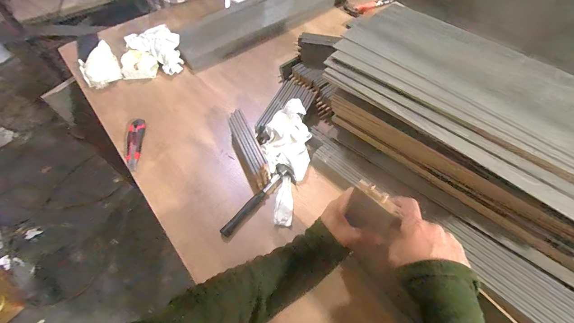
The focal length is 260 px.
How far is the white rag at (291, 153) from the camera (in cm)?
65.6
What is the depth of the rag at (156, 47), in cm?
91.9
